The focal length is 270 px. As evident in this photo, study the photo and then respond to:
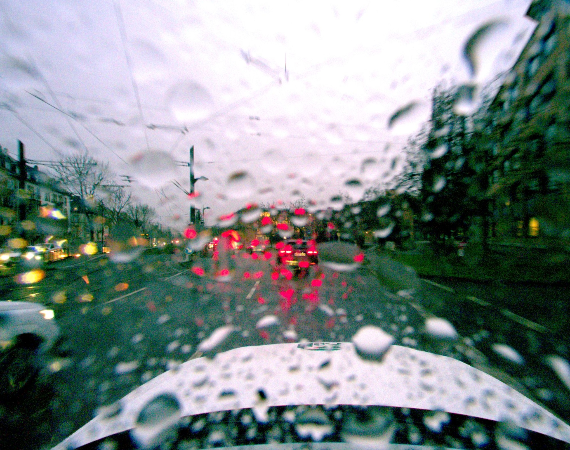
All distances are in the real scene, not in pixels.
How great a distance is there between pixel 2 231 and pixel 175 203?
7946 millimetres

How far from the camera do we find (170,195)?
63.2 feet

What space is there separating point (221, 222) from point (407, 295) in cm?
1585

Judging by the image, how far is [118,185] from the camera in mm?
22204

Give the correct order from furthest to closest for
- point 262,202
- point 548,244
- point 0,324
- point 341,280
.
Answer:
1. point 262,202
2. point 548,244
3. point 341,280
4. point 0,324

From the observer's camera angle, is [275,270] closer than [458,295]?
No

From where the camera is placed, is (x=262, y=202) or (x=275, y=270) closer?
(x=275, y=270)

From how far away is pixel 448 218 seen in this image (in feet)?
67.6

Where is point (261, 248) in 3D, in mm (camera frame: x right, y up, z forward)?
(-2624, -2780, 32823)

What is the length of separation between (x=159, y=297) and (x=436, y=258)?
18.0 metres

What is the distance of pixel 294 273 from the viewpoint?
11.5 metres

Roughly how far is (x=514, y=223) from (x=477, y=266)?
74.7 ft

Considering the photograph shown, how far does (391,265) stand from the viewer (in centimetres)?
1495

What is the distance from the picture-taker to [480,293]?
6.45 m

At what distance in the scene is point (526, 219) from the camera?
77.1 feet

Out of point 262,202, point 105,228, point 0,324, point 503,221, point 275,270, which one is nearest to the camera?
point 0,324

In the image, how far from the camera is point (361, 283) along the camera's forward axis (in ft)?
29.4

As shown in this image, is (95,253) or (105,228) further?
(105,228)

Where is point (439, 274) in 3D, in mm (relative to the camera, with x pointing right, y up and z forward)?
(6129, -1926, 10047)

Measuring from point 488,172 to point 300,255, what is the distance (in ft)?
34.5

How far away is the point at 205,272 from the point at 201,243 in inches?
81.3

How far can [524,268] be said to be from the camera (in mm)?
9712

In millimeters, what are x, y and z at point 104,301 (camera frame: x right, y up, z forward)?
(-4656, -1986, 7550)
